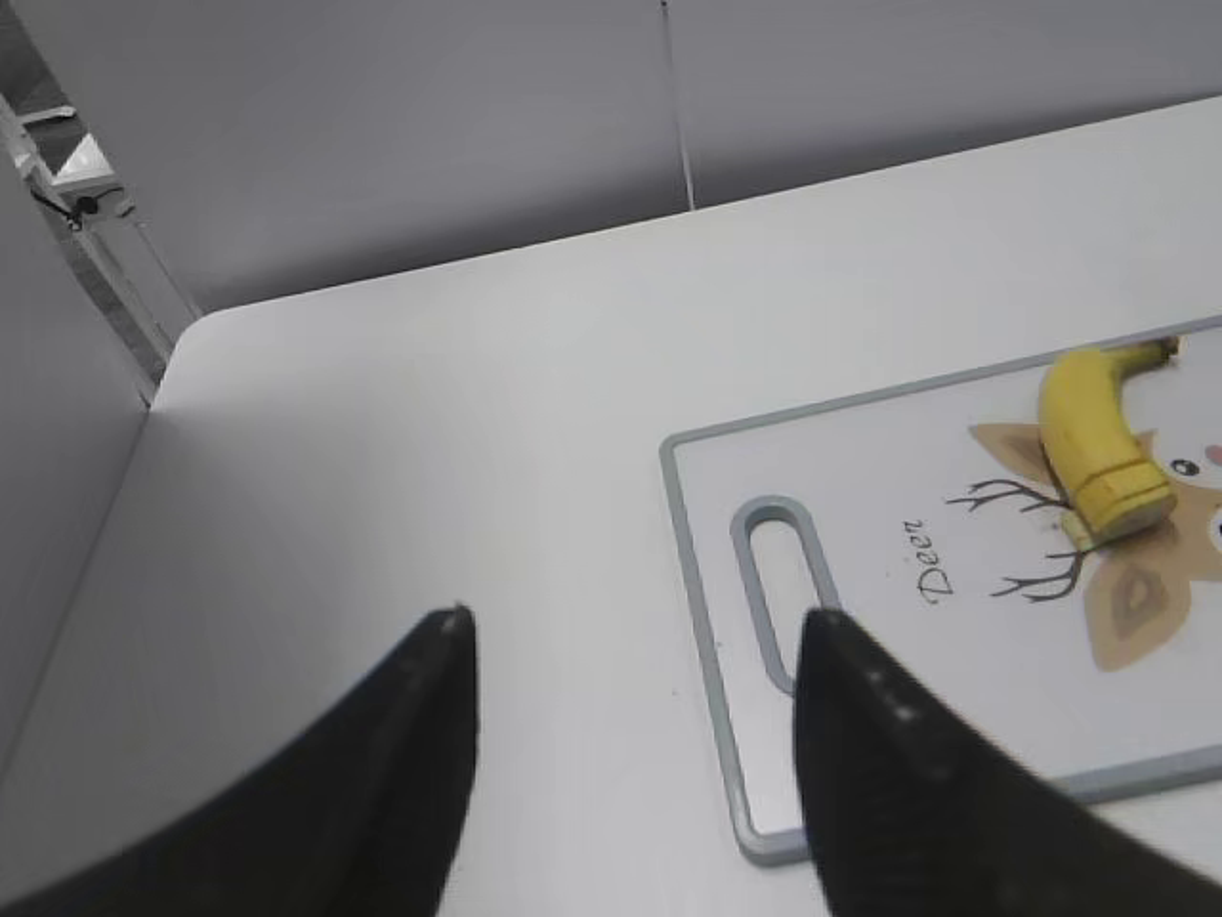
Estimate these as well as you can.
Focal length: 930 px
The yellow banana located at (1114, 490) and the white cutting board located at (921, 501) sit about 8.3 centimeters from each other.
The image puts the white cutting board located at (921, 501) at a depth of 45.7 centimeters.
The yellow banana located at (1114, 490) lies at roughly 40.8 centimeters from the camera.
